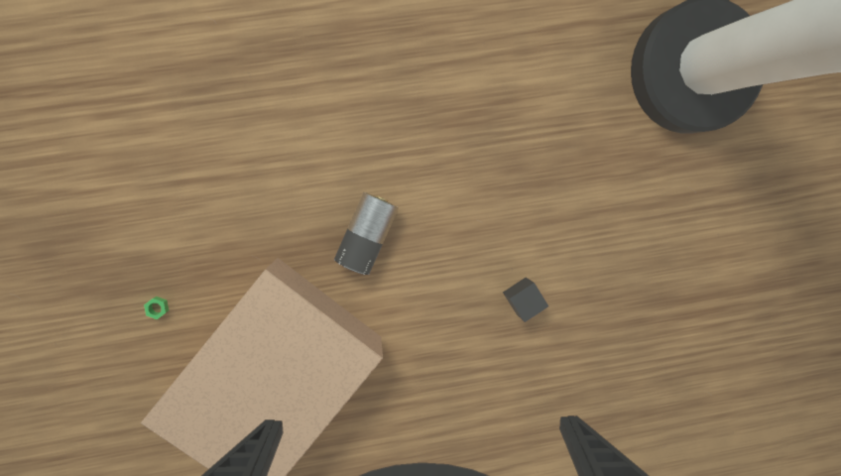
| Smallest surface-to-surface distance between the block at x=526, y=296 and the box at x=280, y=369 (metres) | 0.093 |
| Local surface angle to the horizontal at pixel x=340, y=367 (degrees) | 0 |
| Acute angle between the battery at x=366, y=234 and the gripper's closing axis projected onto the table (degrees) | 65 |
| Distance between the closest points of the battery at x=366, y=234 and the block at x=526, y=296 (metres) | 0.095 |
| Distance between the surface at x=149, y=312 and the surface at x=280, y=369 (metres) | 0.104 |
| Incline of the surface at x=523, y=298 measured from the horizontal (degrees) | 0 |
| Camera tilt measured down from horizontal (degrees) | 81 |
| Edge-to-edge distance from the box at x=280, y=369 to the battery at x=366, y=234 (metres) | 0.025 |
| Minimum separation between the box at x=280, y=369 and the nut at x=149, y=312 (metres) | 0.034 |
